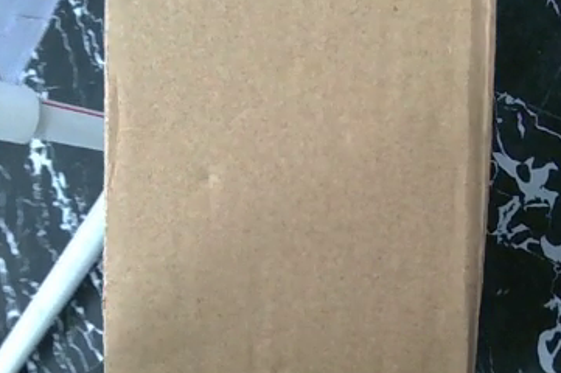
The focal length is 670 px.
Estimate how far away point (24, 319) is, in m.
0.609
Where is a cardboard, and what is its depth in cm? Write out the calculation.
Pixel: (302, 8)
Endpoints: (106, 270), (481, 272)
Size in the image = √((481 - 106)² + (272 - 270)²) = 375 px
Physical size ≈ 5.6 cm
Distance from the camera = focal length × physical size / size in the image = 670 × 5.6 / 375 = 10.0 cm
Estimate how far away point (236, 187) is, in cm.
10.0
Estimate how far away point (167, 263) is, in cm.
10.0
